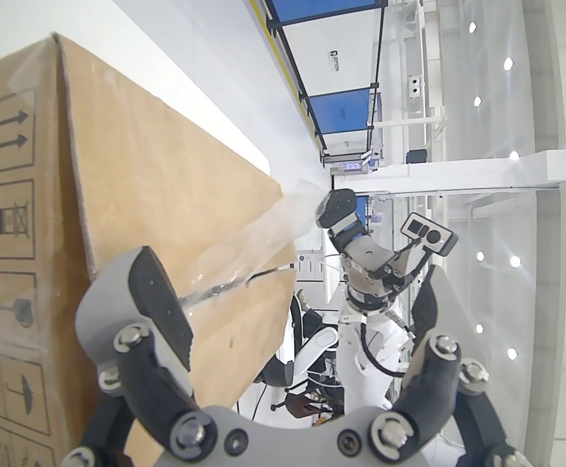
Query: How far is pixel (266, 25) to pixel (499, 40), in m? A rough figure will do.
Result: 5.78 metres
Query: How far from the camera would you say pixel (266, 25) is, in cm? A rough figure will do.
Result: 273 centimetres
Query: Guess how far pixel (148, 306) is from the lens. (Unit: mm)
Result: 83 millimetres
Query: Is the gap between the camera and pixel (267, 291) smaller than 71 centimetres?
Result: yes
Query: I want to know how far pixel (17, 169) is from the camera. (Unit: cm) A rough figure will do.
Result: 11 centimetres
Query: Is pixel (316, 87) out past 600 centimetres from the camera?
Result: no
